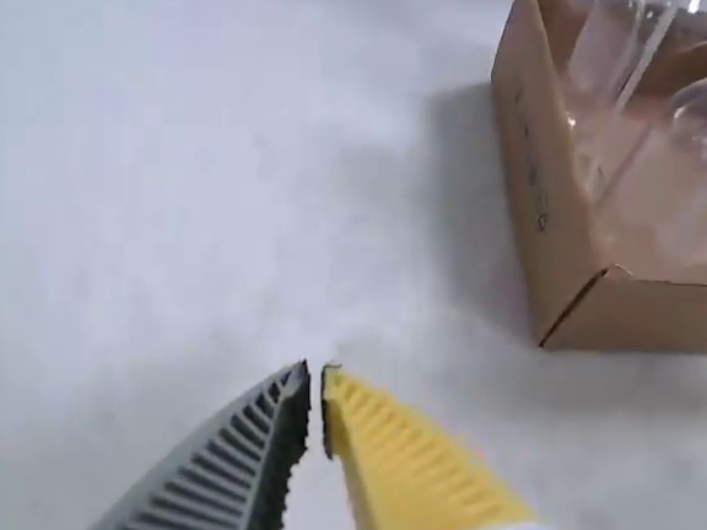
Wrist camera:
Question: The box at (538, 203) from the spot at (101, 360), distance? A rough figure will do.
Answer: About 16 cm

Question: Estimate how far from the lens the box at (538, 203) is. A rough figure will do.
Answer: About 21 cm

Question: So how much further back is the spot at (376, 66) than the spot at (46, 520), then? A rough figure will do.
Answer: About 12 cm

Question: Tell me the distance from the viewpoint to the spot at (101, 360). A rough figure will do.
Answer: About 19 cm

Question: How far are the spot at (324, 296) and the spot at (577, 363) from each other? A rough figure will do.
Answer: About 9 cm

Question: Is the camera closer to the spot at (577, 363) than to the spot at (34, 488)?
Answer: No

